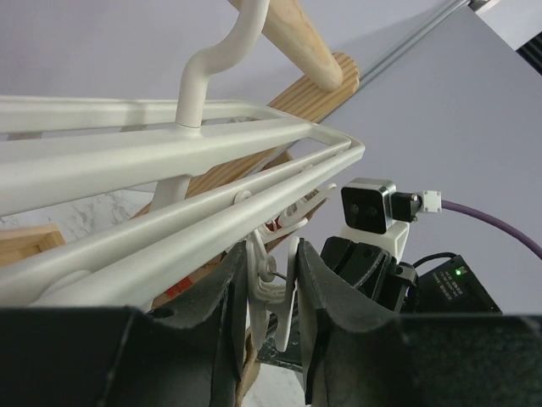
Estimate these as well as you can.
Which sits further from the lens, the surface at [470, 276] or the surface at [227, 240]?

the surface at [470, 276]

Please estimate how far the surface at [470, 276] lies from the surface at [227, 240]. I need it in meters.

0.258 m

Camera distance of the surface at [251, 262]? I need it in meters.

0.137 m

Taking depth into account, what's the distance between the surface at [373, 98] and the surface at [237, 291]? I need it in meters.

0.970 m

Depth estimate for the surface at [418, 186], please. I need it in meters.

0.885 m

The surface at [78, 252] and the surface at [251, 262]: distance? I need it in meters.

0.072 m

